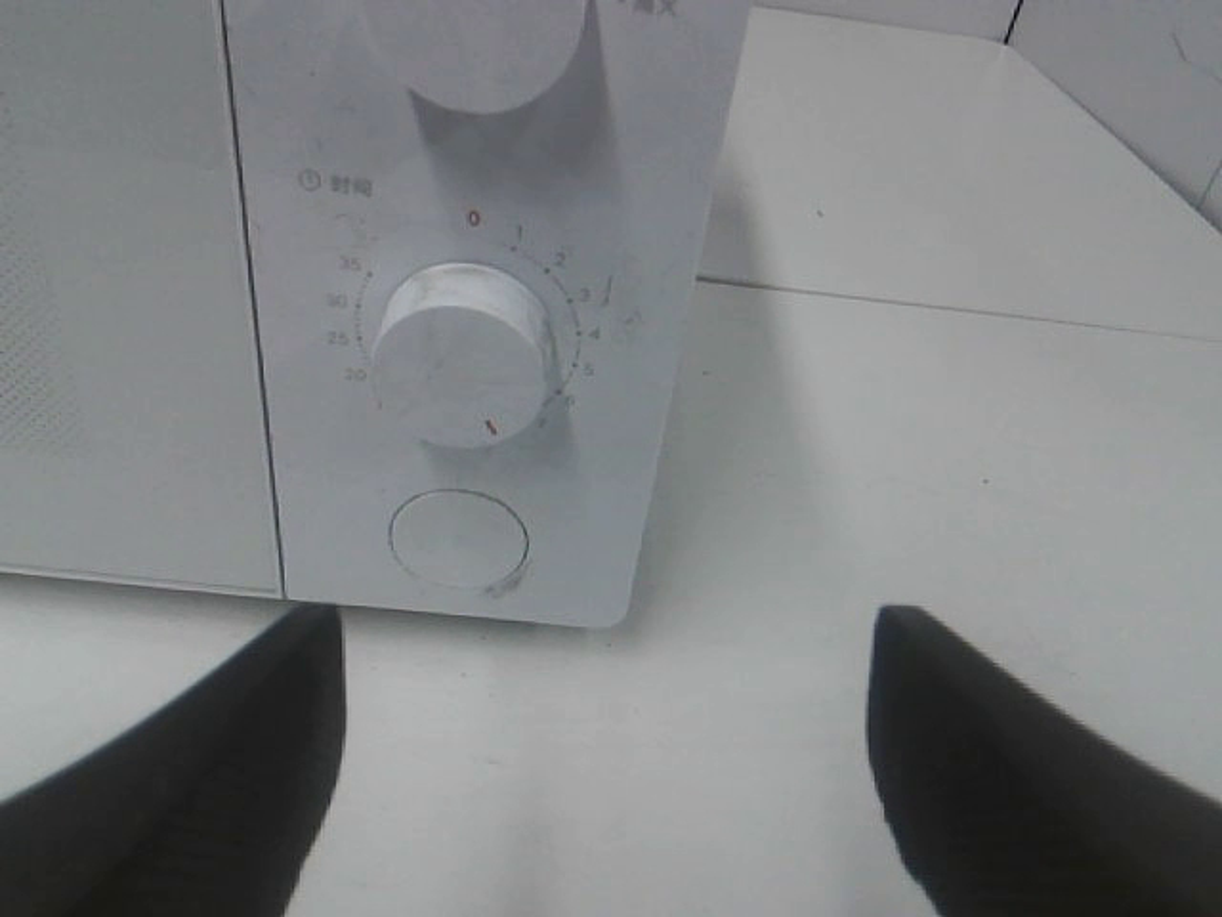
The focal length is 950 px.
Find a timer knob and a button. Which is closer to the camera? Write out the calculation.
Timer knob: pixel (468, 354), depth ≈ 19.3 cm
Button: pixel (459, 539), depth ≈ 24.7 cm
Depths: 19.3 < 24.7
Closer: timer knob
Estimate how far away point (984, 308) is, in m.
0.499
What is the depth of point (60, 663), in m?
0.256
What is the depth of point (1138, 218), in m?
0.632
